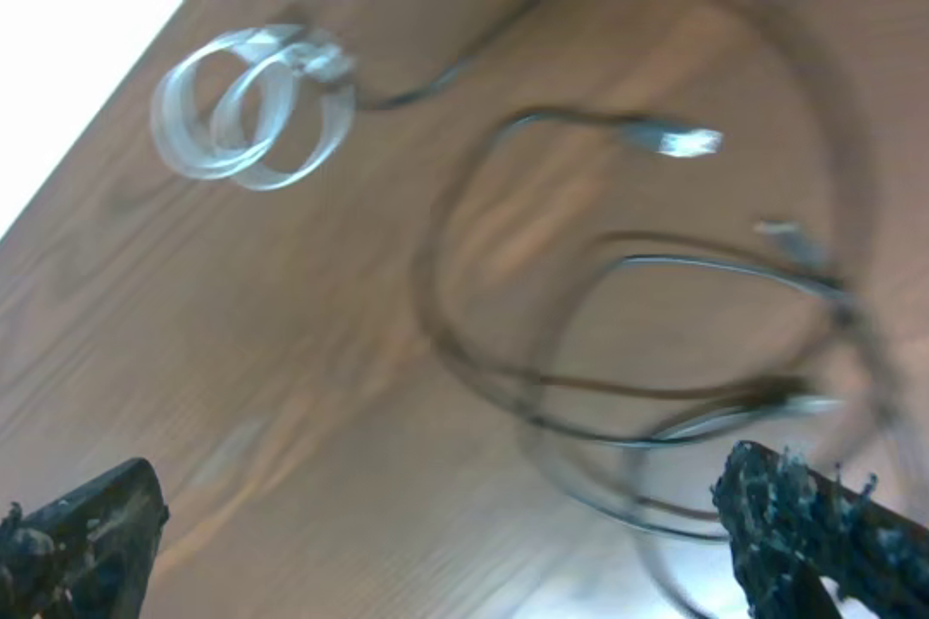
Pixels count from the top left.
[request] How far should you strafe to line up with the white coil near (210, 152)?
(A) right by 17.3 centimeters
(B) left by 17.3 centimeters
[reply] (B)
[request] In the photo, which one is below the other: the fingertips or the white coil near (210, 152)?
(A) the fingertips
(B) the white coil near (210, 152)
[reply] (A)
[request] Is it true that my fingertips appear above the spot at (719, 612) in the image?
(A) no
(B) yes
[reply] (B)
